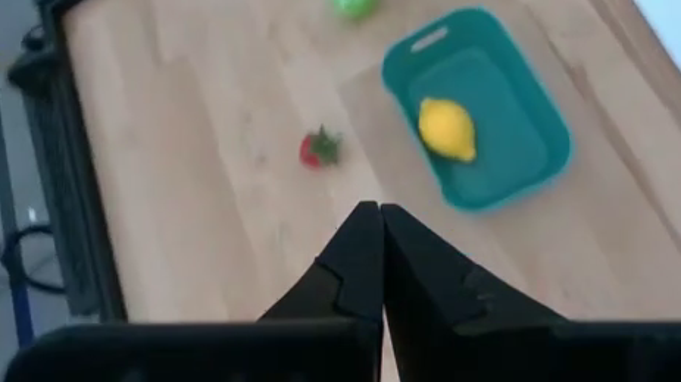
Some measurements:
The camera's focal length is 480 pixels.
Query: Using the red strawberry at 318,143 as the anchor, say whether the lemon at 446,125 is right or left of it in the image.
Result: right
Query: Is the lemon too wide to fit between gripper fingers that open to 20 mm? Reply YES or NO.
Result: YES
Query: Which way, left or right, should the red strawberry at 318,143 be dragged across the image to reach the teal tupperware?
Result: right
